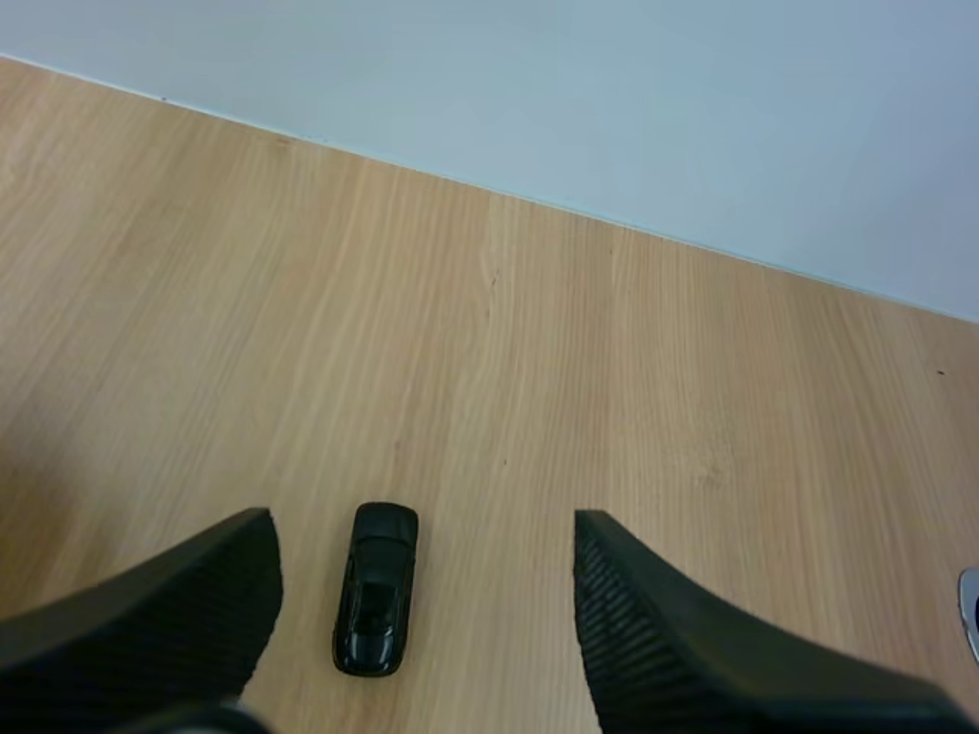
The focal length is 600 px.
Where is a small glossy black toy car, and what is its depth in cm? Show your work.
Location: (375, 603)
Opposite edges: (363, 674), (392, 504)
Size in pixels = sqrt((392 - 363)**2 + (674 - 504)**2) = 172 px
Physical size ~ 6.5 cm
Depth = focal length * physical size / size in pixels = 600 * 6.5 / 172 = 22.7 cm
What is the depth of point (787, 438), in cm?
33.8
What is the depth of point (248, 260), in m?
0.31
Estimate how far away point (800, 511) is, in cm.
31.6
